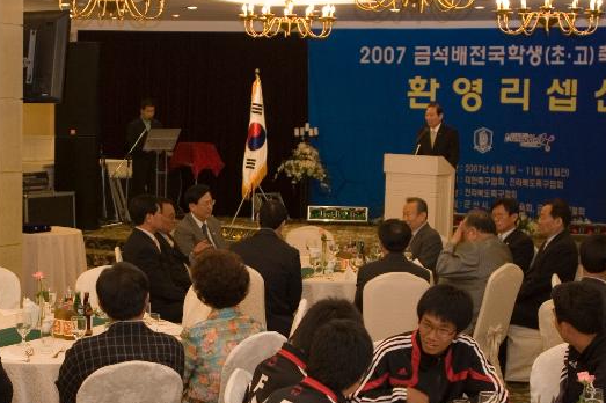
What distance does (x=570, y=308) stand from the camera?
15.2 ft

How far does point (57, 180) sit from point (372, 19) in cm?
532

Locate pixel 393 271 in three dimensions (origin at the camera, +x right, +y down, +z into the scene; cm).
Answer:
(56, 44, 736)

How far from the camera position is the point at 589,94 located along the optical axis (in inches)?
658

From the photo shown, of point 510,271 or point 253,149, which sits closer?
point 510,271

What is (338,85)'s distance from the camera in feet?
60.6

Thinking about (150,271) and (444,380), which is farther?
(150,271)

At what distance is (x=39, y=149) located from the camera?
14885 millimetres

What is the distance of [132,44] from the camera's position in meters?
19.8

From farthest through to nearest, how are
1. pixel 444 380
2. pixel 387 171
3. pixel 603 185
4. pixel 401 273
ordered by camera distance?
pixel 603 185, pixel 387 171, pixel 401 273, pixel 444 380

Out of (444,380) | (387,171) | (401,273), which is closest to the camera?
(444,380)

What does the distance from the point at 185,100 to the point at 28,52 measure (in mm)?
9575

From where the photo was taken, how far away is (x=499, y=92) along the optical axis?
17350 mm

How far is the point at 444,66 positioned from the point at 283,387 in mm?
14247

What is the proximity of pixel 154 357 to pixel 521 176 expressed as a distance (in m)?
13.2

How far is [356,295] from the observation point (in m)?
7.71

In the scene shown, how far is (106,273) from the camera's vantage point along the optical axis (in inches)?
187

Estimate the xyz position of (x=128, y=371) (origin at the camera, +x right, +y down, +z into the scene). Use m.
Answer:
(-0.67, 0.65, 4.43)

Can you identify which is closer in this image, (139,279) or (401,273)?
(139,279)

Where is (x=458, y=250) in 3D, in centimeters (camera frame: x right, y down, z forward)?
(104, 33, 799)

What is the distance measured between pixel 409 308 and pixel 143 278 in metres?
2.78

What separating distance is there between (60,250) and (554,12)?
5913mm

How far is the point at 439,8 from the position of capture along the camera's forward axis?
598 inches
